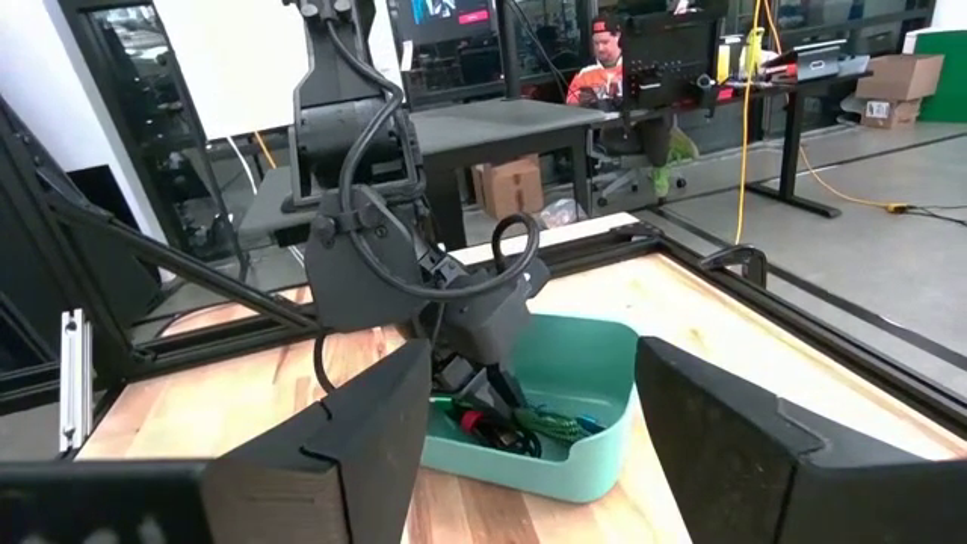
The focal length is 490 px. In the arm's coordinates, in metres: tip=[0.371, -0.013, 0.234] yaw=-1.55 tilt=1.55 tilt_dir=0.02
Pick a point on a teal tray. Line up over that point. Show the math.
Teal tray: at (571, 352)
Spot straight below the gripper: below the picture
Gap right in the picture ≈ 0.035 m
Gap up in the picture ≈ 0.292 m
Picture right, in the arm's axes = (cos(yaw), sin(yaw)) = (cos(-1.55), sin(-1.55)) = (0.021, -1.000)
Picture up, in the arm's axes = (-sin(yaw), cos(yaw)) = (1.000, 0.021)
Move = gap right × picture right + gap up × picture up = 0.035 × (0.021, -1.000) + 0.292 × (1.000, 0.021) = (0.293, -0.029) m
New position = tip + move = (0.371, -0.013) + (0.293, -0.029) = (0.664, -0.042) m
Distance to move = √(0.293² + (-0.029)²) = 0.294 m
Lined up before the move (within 0.02 m)? 0.294 ≥ 0.02, so no
